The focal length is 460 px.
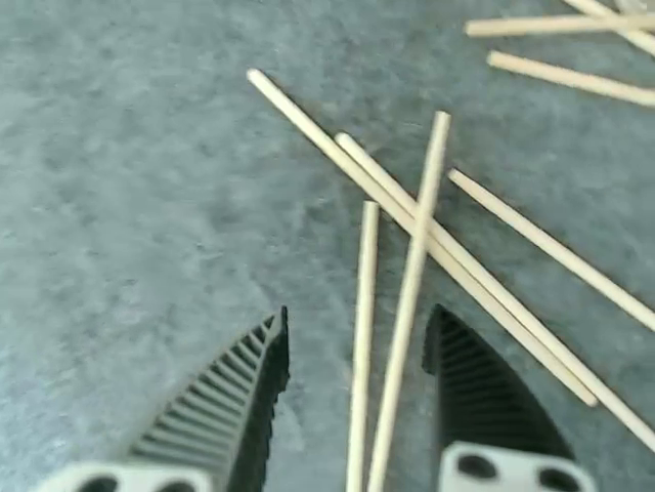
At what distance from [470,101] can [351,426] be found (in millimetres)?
143

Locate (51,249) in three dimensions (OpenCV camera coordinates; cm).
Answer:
(-12.0, 0.1, 20.3)

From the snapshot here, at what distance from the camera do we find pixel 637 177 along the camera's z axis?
0.611 feet

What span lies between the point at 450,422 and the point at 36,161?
0.671 ft

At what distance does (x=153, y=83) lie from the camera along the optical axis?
7.99 inches

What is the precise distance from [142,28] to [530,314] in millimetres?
205

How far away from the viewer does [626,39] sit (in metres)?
0.188

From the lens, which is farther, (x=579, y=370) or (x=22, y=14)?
(x=22, y=14)

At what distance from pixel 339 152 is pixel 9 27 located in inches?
6.38

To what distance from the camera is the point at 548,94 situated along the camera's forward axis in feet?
0.624

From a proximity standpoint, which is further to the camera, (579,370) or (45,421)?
(45,421)

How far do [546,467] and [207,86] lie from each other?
0.610 feet

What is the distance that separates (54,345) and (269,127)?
0.133 metres

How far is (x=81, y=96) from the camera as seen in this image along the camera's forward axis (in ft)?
0.672

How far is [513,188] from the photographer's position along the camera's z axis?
190 mm

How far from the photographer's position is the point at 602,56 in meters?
0.189

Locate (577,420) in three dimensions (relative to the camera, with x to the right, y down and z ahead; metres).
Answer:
(0.101, 0.069, 0.185)

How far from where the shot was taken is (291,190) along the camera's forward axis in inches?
7.73

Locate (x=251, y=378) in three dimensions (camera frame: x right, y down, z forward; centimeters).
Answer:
(-1.6, 2.9, 10.1)

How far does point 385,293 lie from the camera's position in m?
0.192
